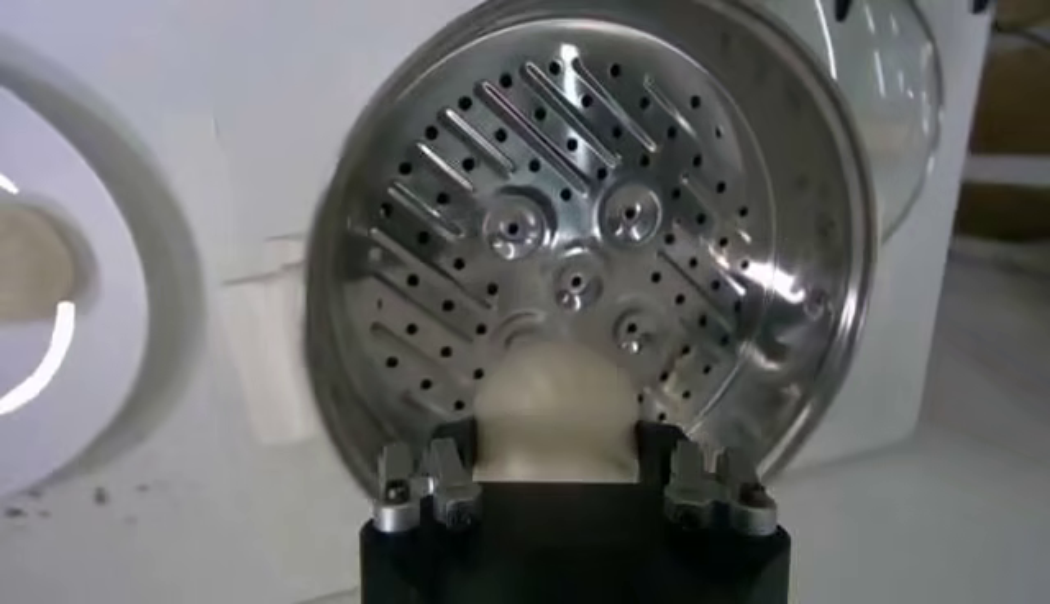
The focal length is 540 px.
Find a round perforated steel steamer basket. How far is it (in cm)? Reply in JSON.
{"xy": [599, 189], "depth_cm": 30.9}
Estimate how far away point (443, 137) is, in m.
0.279
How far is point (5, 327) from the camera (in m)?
0.368
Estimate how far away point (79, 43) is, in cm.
34.1
